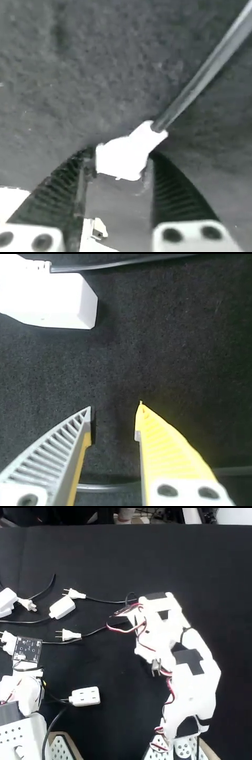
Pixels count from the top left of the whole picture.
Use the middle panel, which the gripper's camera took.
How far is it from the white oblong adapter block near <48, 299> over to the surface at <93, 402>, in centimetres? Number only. 7.9
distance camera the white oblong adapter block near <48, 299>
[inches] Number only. 6.0
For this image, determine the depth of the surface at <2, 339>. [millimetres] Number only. 202
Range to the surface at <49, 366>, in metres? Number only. 0.190
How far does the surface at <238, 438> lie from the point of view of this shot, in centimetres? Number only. 15.6
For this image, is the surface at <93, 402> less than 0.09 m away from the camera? no
